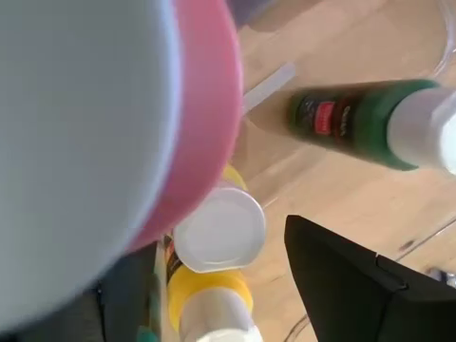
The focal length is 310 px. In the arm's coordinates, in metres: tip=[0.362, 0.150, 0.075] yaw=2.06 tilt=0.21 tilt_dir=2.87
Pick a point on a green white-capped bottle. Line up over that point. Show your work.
Green white-capped bottle: pixel (379, 120)
Going straight down, the gripper lands at: (220, 227)
Error right in the picture ≈ 0.057 m
Error up in the picture ≈ 0.037 m
Picture right, in the arm's axes = (cos(yaw), sin(yaw)) = (cos(2.06), sin(2.06)) = (-0.470, 0.883)
Picture up, in the arm's axes = (-sin(yaw), cos(yaw)) = (-0.883, -0.470)
Move = error right × picture right + error up × picture up = 0.057 × (-0.470, 0.883) + 0.037 × (-0.883, -0.470) = (-0.059, 0.033) m
New position = tip + move = (0.362, 0.150) + (-0.059, 0.033) = (0.303, 0.183) m
Distance to move = √((-0.059)² + 0.033²) = 0.068 m
Lined up before moving (within 0.02 m)? 0.068 ≥ 0.02, so no
